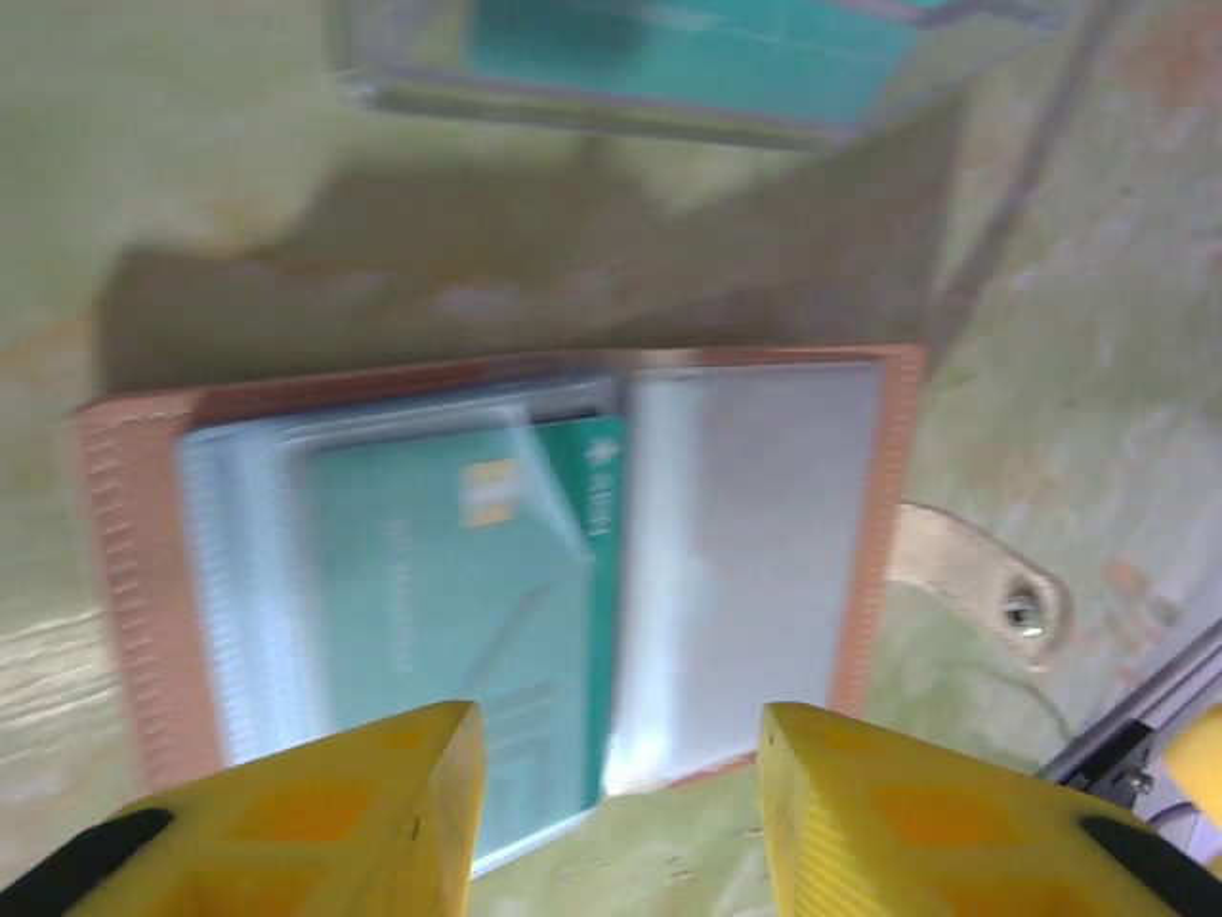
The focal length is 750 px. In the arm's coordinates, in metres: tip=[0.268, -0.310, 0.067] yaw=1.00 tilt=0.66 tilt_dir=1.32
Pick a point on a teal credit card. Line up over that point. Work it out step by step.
Teal credit card: pixel (468, 545)
Where the gripper would land: (482, 577)
Offset right in the picture ≈ -0.002 m
Offset up in the picture ≈ 0.007 m
Picture right, in the arm's axes = (cos(yaw), sin(yaw)) = (cos(1.00), sin(1.00)) = (0.540, 0.841)
Picture up, in the arm's axes = (-sin(yaw), cos(yaw)) = (-0.841, 0.540)
Move = offset right × picture right + offset up × picture up = -0.002 × (0.540, 0.841) + 0.007 × (-0.841, 0.540) = (-0.007, 0.002) m
New position = tip + move = (0.268, -0.310) + (-0.007, 0.002) = (0.261, -0.308) m
Length of the move = √((-0.007)² + 0.002²) = 0.007 m
Lined up already (within 0.02 m)? 0.007 < 0.02, so yes
